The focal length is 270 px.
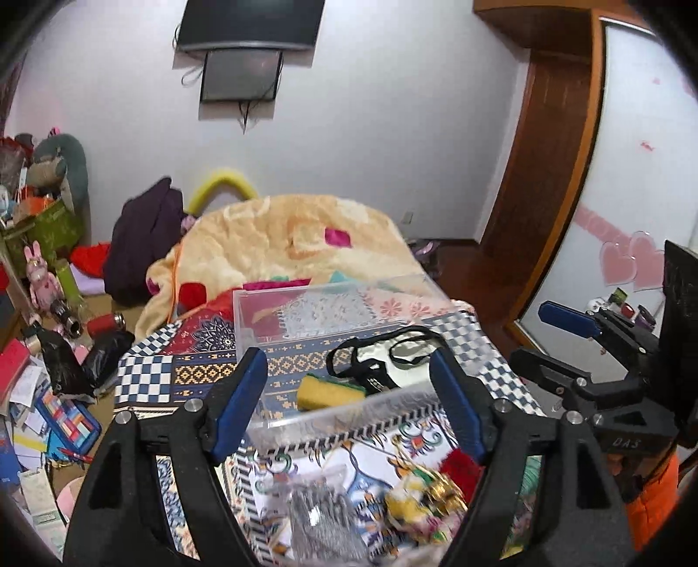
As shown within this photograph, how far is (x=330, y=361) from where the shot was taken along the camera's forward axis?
278 millimetres

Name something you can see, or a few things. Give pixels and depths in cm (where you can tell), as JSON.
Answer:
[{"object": "clear plastic box", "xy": [349, 410]}, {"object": "beige blanket", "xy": [296, 236], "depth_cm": 75.5}]

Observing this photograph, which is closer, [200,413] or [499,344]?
[200,413]

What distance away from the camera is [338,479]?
201mm

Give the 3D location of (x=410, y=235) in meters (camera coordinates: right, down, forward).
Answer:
(0.486, -0.365, 2.074)

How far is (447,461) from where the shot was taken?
0.206 metres

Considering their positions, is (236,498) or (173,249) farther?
(173,249)

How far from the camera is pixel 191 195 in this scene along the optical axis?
1280 mm

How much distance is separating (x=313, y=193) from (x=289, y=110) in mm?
541

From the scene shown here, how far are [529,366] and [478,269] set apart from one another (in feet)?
7.201

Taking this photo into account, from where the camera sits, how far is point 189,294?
544 mm

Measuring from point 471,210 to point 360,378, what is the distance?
2.296m

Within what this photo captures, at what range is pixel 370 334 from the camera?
36.3cm

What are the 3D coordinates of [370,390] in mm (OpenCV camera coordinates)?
(22, 112, 262)

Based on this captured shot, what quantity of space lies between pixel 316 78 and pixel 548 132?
5.696 ft

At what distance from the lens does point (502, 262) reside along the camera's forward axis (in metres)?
2.082

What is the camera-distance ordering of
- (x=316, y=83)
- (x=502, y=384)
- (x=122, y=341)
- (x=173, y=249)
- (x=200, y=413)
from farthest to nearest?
(x=316, y=83), (x=173, y=249), (x=122, y=341), (x=502, y=384), (x=200, y=413)

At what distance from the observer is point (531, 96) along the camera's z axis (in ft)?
4.675
